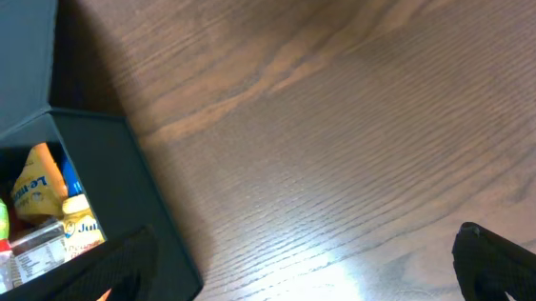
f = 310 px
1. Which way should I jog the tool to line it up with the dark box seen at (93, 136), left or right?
left
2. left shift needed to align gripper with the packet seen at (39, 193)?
yep
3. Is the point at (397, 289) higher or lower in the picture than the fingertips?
lower
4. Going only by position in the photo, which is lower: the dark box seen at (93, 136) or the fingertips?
the fingertips
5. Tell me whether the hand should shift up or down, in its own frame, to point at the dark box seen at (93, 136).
down
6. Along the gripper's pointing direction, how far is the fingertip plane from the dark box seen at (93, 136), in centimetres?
15.2cm
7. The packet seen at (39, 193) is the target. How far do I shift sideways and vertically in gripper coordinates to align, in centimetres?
left 21.9cm, then down 8.0cm
